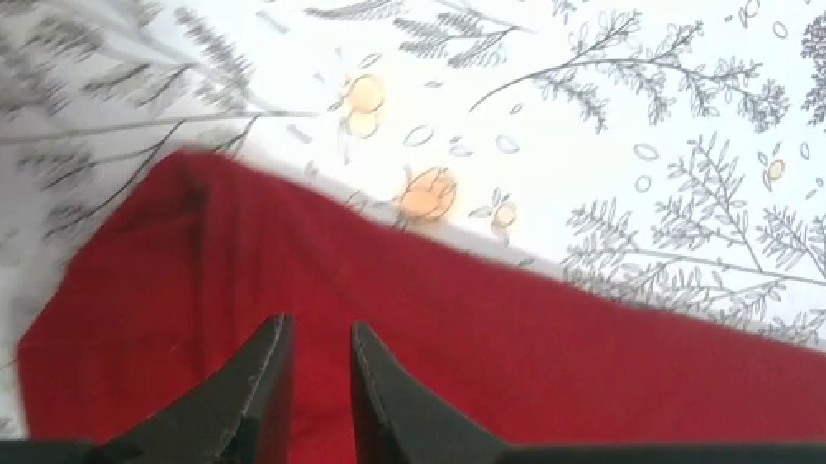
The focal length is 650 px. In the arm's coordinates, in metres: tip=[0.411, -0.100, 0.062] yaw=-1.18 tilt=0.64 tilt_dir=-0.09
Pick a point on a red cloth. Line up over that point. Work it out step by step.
Red cloth: pixel (215, 248)
Spot straight below the gripper: (270, 274)
Error right in the picture: about -0.015 m
Error up in the picture: about 0.008 m
Picture right, in the arm's axes = (cos(yaw), sin(yaw)) = (cos(-1.18), sin(-1.18)) = (0.381, -0.925)
Picture up, in the arm's axes = (-sin(yaw), cos(yaw)) = (0.925, 0.381)
Move = error right * picture right + error up * picture up = -0.015 * (0.381, -0.925) + 0.008 * (0.925, 0.381) = (0.002, 0.017) m
Goal = tip + move = (0.411, -0.100) + (0.002, 0.017) = (0.413, -0.083) m
Distance to move = sqrt(0.002^2 + 0.017^2) = 0.017 m
Already lined up (within 0.02 m)? 0.017 < 0.02, so yes
